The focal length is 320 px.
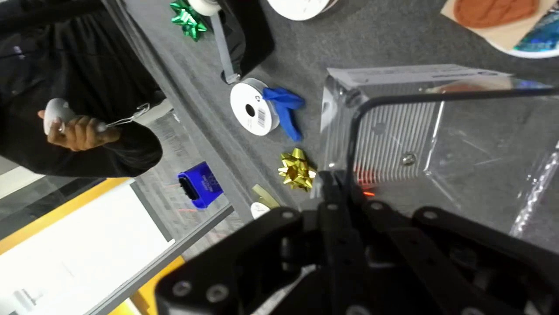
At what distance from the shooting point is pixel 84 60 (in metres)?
0.953

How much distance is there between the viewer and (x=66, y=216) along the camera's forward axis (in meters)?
2.681

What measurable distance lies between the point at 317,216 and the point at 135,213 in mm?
3268

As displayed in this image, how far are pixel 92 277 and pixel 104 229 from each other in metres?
0.406

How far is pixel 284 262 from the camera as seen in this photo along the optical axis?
12.2 cm

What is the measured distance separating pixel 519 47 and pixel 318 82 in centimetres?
20.1

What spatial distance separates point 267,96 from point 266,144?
0.103 m

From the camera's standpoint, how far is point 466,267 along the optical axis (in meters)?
0.104

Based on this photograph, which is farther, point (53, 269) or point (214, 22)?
point (53, 269)

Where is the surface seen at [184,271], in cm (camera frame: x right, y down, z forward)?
(-2.7, 3.1, 9.0)

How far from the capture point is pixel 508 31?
199 mm

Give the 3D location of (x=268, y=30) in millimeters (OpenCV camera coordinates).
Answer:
(-14, -154, 384)

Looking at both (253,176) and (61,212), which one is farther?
(61,212)

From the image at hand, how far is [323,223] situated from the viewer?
0.368 ft

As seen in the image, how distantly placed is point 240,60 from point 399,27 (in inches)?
6.90

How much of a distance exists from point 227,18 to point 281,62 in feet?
0.264

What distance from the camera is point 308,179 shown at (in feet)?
1.478

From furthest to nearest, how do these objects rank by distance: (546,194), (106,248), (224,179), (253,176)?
(106,248) > (224,179) > (253,176) > (546,194)

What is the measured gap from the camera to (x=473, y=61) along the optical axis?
0.255 m

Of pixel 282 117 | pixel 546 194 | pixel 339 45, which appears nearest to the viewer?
pixel 546 194

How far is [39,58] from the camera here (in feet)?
2.892

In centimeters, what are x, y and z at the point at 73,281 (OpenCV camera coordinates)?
(-170.9, 101.2, 265.9)

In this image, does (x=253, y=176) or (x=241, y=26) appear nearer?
(x=241, y=26)
